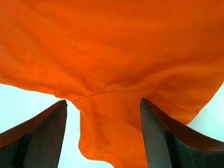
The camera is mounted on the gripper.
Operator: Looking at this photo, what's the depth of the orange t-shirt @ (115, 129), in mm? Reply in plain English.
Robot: The orange t-shirt @ (115, 129) has a depth from the camera of 307 millimetres.
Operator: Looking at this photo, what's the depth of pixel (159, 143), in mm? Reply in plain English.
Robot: Pixel (159, 143) has a depth from the camera of 96 millimetres.
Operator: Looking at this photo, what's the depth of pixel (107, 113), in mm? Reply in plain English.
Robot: Pixel (107, 113) has a depth from the camera of 304 millimetres.
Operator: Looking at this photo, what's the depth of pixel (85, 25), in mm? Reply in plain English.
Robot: Pixel (85, 25) has a depth from the camera of 273 millimetres.
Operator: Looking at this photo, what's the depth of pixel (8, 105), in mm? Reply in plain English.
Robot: Pixel (8, 105) has a depth from the camera of 427 millimetres.
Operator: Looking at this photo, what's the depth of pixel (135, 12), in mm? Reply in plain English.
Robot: Pixel (135, 12) has a depth from the camera of 237 millimetres.
